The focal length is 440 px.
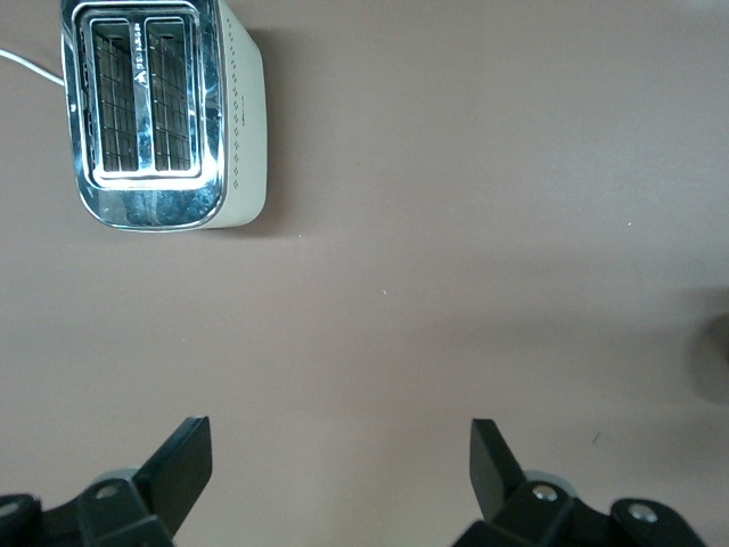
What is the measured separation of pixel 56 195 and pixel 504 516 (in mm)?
717

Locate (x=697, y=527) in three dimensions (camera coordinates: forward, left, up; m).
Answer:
(0.655, -0.491, -0.371)

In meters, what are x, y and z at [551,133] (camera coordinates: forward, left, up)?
(0.583, -0.244, 0.192)

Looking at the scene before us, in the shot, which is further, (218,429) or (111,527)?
(218,429)

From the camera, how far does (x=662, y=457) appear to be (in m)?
0.64

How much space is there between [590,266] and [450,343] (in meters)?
0.22

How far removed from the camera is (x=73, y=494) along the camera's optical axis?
2.222 feet

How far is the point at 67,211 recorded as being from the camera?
616mm

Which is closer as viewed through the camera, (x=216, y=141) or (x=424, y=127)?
(x=216, y=141)

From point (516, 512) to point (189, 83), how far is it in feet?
1.47

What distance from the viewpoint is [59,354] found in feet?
2.12

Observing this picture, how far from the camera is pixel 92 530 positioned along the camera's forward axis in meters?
0.09

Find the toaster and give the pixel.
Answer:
(165, 108)

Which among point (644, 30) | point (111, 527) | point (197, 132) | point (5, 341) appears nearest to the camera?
point (111, 527)

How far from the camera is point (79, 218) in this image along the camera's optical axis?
617 millimetres

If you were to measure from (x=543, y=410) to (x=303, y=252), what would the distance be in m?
0.41

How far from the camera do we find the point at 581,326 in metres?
0.62

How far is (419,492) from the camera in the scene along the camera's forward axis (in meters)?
0.66
